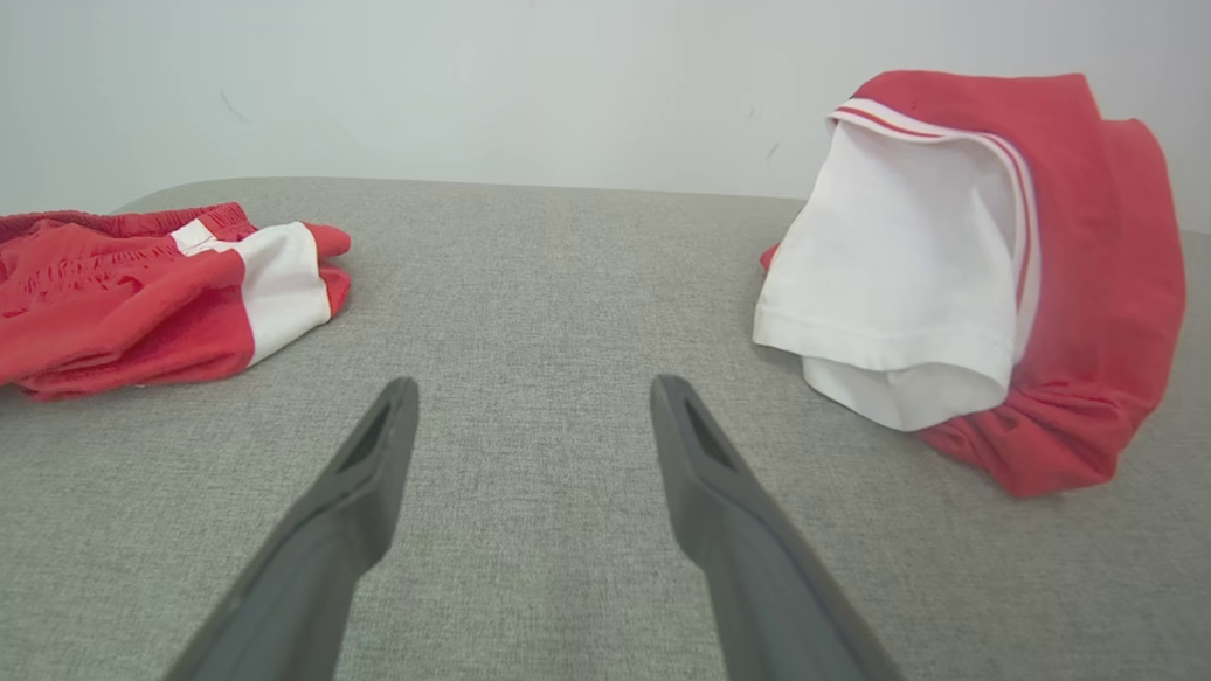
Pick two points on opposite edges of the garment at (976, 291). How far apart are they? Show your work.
Real size: about 16.0 cm
Endpoints: (904, 428), (1086, 85)
Size in pixels = sqrt((1086 - 904)^2 + (428 - 85)^2) = 388 px
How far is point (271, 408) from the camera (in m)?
0.24
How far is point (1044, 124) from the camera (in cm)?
21.3
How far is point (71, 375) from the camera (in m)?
0.23
